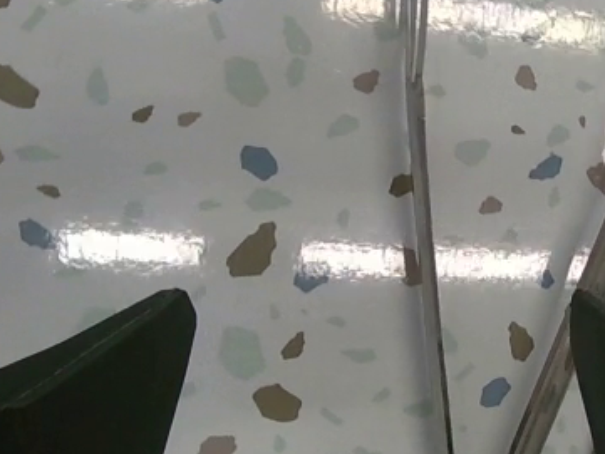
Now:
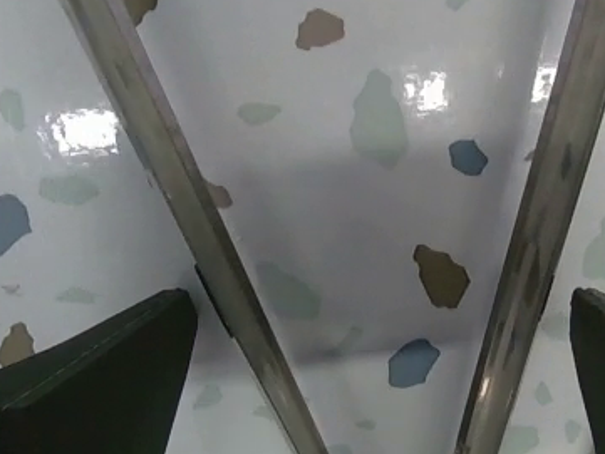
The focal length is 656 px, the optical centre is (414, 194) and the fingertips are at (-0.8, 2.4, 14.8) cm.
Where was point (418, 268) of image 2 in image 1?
[509, 335]
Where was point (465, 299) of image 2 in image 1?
[529, 357]
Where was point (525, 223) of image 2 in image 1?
[568, 319]
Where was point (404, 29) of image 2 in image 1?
[527, 211]
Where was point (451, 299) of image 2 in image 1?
[523, 355]
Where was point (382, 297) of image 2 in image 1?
[488, 348]
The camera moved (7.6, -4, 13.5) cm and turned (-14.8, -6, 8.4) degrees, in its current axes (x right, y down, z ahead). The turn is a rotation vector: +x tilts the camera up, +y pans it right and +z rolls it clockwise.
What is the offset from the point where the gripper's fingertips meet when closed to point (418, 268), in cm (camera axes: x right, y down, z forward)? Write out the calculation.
In image 1: (509, 335)
Lens distortion: small
With the camera's turn undone = (509, 335) rotated by (14.8, 6, -8.4) degrees = (585, 145)
Shift in x = 585 - 418 = 167 px
Pixels from centre = 585 - 414 = 171 px
Depth = (focal length * move right - pixels from centre * move ahead) / shift = (656 * 7.6 - 171 * 13.5) / 167 = (4985.6 - 2308.5) / 167 = 2677.1 / 167 = 16.0 cm
Right of the camera = (x - centre x) * depth / focal length = (418 - 414) * 16.0 / 656 = 0.1 cm
Down from the camera = (y - centre y) * depth / focal length = (268 - 194) * 16.0 / 656 = 1.8 cm
Offset = (right, down, depth) - fingertips = (0.1, 1.8, 16.0) - (-0.8, 2.4, 14.8) = (0.9, -0.6, 1.2) cm
Would the fingertips close on that exact spot? maybe
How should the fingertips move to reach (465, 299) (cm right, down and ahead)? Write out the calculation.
In image 1: (529, 357)
Lens distortion: small
With the camera's turn undone = (529, 357) rotated by (14.8, 6, -8.4) degrees = (608, 163)
Shift in x = 608 - 465 = 143 px
Pixels from centre = 608 - 414 = 194 px
Depth = (focal length * move right - pixels from centre * move ahead) / shift = (656 * 7.6 - 194 * 13.5) / 143 = (4985.6 - 2619) / 143 = 2366.6 / 143 = 16.5 cm
Right of the camera = (x - centre x) * depth / focal length = (465 - 414) * 16.5 / 656 = 1.3 cm
Down from the camera = (y - centre y) * depth / focal length = (299 - 194) * 16.5 / 656 = 2.6 cm
Offset = (right, down, depth) - fingertips = (1.3, 2.6, 16.5) - (-0.8, 2.4, 14.8) = (2.1, 0.2, 1.7) cm
Would the fingertips close on that exact spot? maybe
